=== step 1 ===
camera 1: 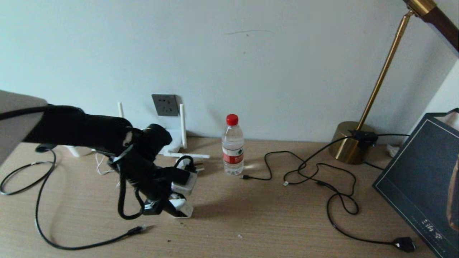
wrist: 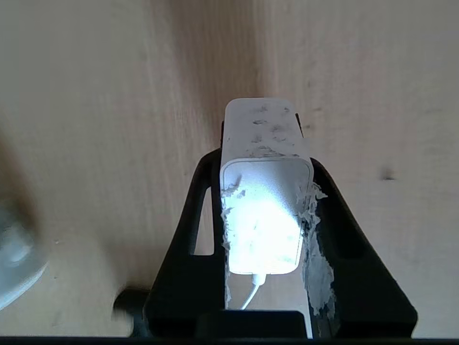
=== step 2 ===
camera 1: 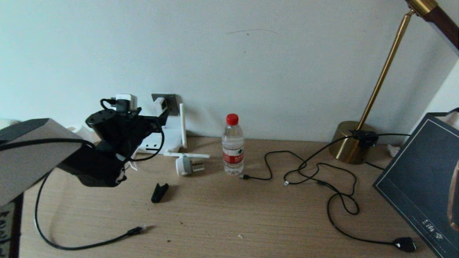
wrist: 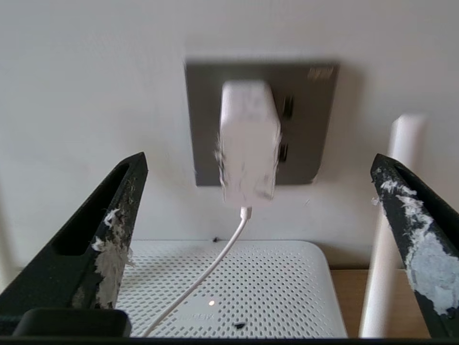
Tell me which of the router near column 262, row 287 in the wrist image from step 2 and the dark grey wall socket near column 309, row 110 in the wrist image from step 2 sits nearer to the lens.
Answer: the dark grey wall socket
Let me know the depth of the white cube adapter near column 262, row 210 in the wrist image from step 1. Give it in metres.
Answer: ~0.104 m
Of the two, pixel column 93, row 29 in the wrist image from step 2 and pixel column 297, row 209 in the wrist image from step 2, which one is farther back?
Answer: pixel column 297, row 209 in the wrist image from step 2
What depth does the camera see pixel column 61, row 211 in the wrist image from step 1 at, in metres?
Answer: ~0.195 m
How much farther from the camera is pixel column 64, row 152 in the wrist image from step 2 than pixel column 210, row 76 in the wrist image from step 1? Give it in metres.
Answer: 0.067 m
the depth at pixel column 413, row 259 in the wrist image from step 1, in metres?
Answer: ~0.181 m
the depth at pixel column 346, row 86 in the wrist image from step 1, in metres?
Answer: ~0.159 m
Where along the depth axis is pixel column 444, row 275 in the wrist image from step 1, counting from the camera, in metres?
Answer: ~0.182 m
